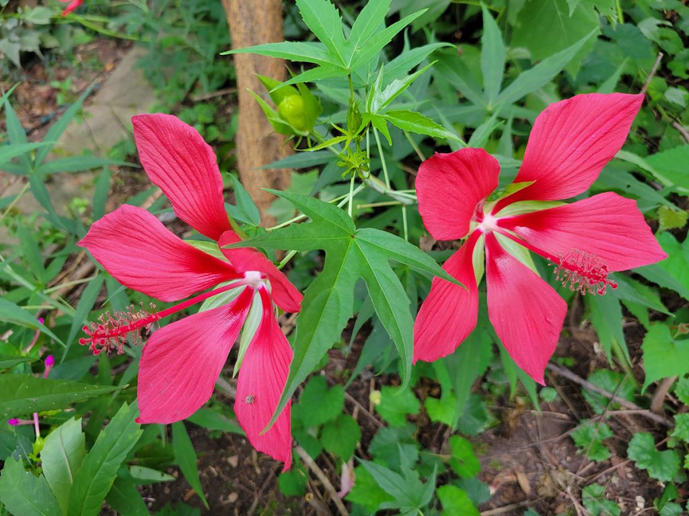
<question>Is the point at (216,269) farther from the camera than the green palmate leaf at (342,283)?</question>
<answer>yes</answer>
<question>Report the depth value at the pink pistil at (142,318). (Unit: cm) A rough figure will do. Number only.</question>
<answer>26</answer>
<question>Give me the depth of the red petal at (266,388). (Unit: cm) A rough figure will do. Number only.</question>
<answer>25</answer>
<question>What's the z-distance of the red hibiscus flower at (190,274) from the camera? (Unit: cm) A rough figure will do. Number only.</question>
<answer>27</answer>
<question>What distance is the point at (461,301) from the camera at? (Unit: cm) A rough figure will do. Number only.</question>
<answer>27</answer>
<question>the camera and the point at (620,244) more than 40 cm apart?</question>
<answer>no</answer>
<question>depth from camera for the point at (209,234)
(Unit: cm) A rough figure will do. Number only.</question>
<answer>26</answer>
